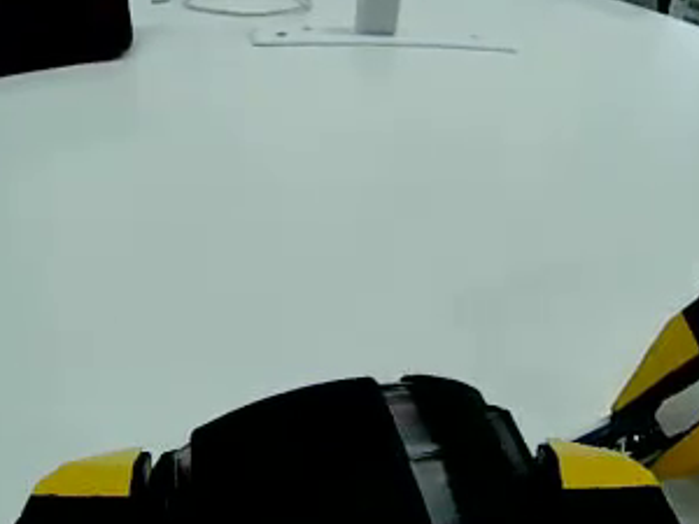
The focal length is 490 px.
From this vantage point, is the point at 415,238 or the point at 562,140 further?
the point at 562,140

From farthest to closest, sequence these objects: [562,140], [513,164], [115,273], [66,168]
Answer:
[562,140] > [513,164] > [66,168] > [115,273]

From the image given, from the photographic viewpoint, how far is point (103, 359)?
0.171 meters

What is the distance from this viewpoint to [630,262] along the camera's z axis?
0.804ft

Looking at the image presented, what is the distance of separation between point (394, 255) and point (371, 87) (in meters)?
0.187

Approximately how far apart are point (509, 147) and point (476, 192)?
0.224 ft

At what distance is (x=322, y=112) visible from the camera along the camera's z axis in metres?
0.324

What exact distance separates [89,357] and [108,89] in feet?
0.784

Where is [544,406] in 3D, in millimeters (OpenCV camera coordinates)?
(75, 58, 177)

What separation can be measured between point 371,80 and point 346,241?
0.636 ft

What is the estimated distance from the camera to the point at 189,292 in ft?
0.659

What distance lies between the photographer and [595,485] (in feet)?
0.278

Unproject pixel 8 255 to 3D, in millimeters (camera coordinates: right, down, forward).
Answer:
(-166, 1, 199)

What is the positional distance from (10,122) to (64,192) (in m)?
0.112

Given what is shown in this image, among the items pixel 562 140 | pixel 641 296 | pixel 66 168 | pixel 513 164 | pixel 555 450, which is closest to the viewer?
pixel 555 450

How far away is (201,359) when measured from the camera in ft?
0.586

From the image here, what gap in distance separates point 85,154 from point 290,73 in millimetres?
176

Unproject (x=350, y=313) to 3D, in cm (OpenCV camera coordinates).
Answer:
(0.0, 2.1, 20.3)

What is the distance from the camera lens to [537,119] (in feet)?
1.176

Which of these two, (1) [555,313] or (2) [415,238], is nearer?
(1) [555,313]

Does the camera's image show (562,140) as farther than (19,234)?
Yes

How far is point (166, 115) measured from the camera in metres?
0.303

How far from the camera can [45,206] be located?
8.90 inches
